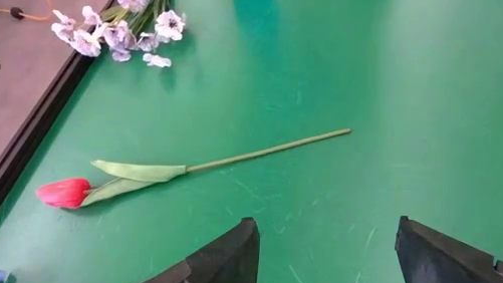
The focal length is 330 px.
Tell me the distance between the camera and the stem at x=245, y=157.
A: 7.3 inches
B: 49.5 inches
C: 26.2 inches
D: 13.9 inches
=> D
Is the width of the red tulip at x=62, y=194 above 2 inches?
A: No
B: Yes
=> A
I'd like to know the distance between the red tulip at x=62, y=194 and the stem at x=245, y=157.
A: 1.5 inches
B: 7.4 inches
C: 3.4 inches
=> B
